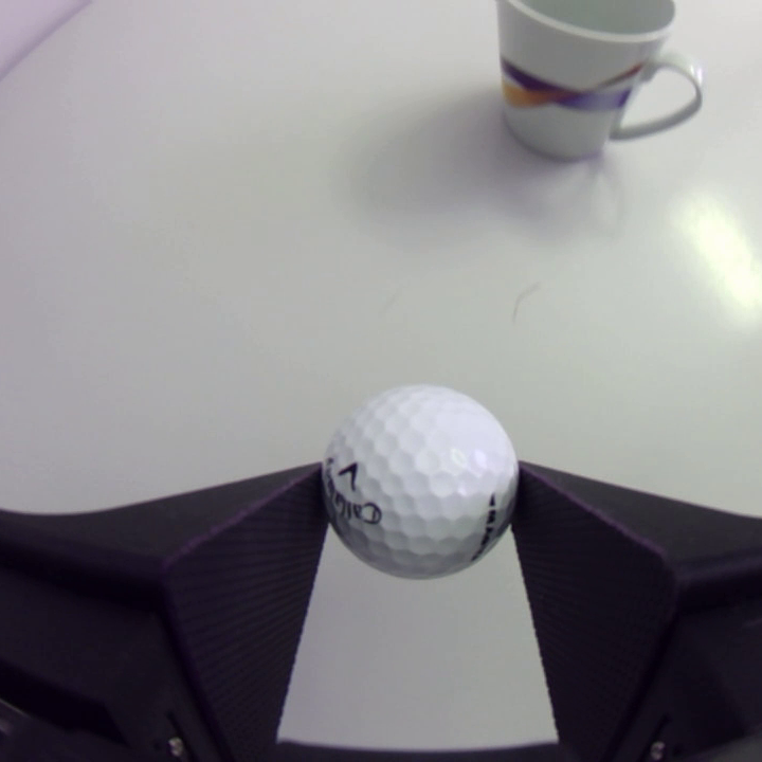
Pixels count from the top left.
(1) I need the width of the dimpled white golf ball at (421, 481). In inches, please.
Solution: 1.9 in
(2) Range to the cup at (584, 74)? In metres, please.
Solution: 0.164 m
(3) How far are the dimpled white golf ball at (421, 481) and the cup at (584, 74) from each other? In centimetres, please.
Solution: 16.6 cm
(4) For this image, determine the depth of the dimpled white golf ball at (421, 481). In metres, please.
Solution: 0.107 m
